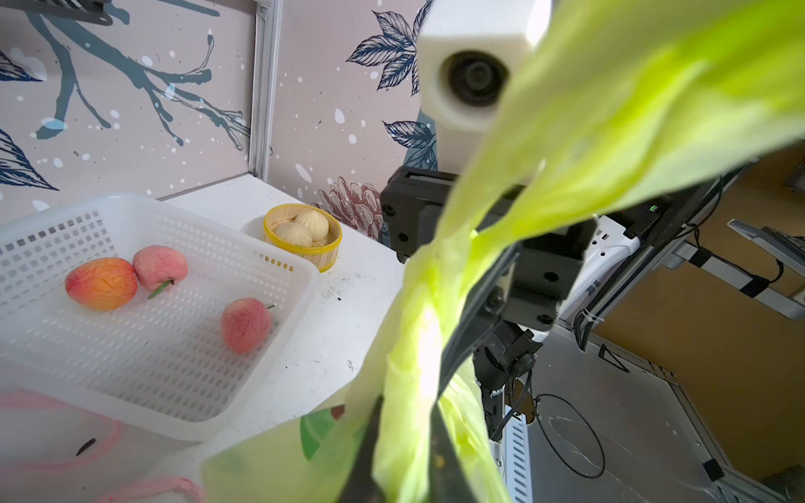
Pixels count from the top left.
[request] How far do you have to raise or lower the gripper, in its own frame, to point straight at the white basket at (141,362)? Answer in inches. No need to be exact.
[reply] The gripper should go 8 in down.
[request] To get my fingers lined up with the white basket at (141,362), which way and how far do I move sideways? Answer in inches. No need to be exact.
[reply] Estimate: 13 in to the left.
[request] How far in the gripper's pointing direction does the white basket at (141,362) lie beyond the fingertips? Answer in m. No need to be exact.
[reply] I'd say 0.20 m.
